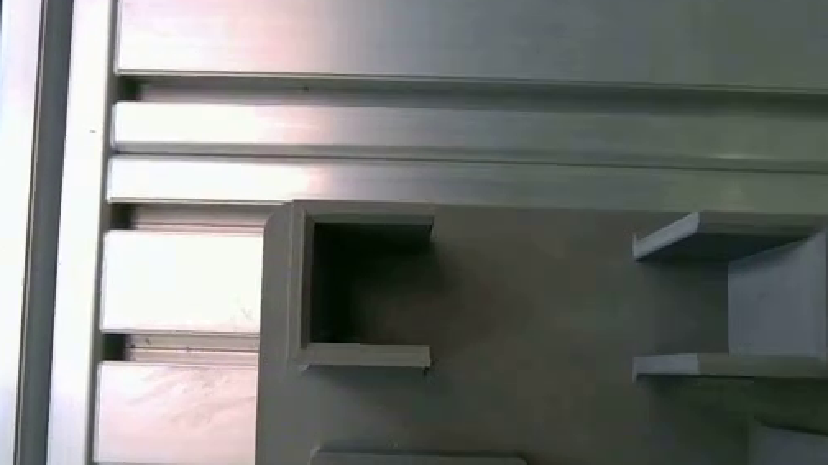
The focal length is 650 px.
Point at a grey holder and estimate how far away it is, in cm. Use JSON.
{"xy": [777, 260], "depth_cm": 16.4}
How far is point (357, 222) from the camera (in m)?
0.154
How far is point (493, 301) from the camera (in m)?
0.188
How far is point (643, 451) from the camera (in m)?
0.185
